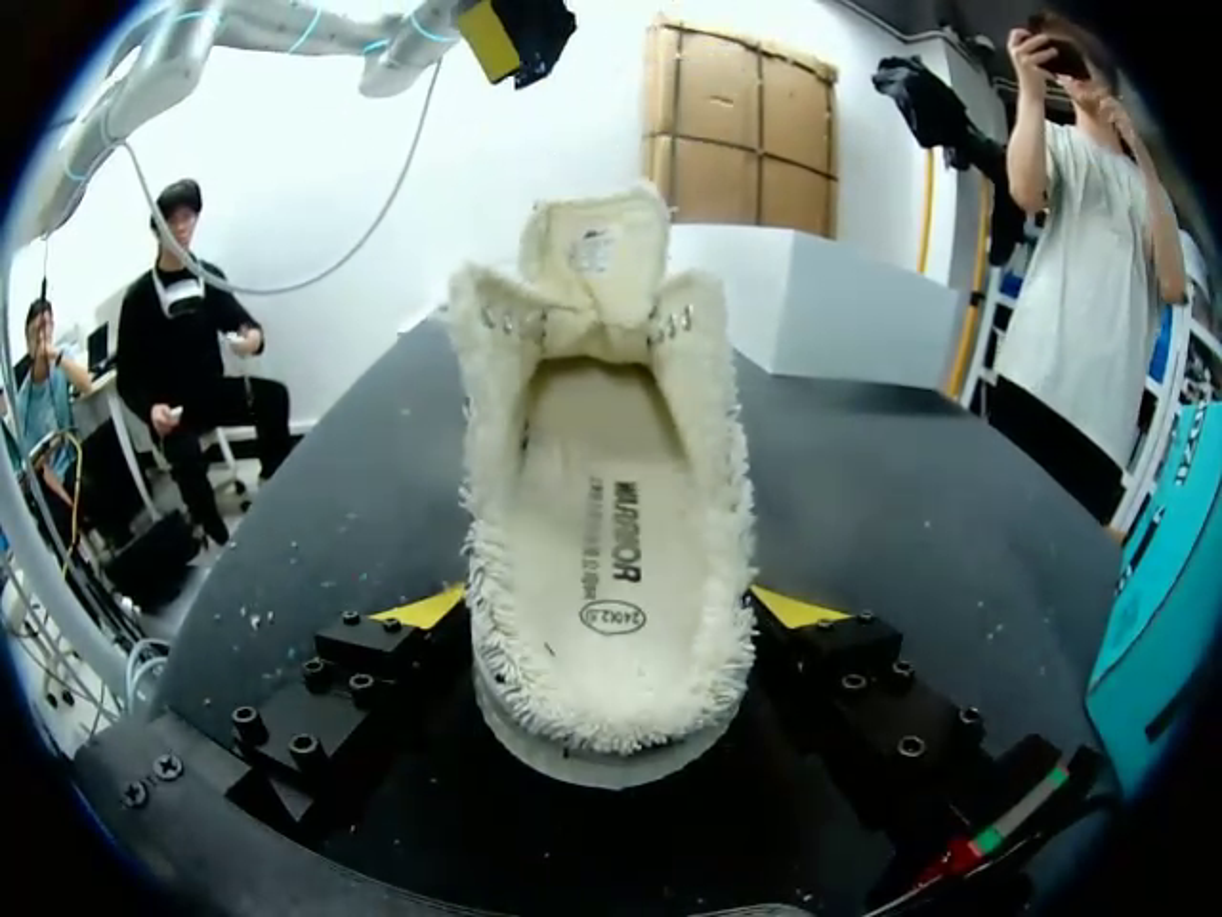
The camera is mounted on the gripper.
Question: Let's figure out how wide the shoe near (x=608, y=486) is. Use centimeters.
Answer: Around 7 centimeters, I'd say.

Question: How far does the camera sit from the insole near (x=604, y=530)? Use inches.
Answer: The camera is 5 inches from the insole near (x=604, y=530).

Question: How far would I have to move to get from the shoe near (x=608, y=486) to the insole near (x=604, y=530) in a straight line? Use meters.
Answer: The distance is about 0.02 meters.

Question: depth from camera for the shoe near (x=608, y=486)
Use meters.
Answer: Depth: 0.15 meters.

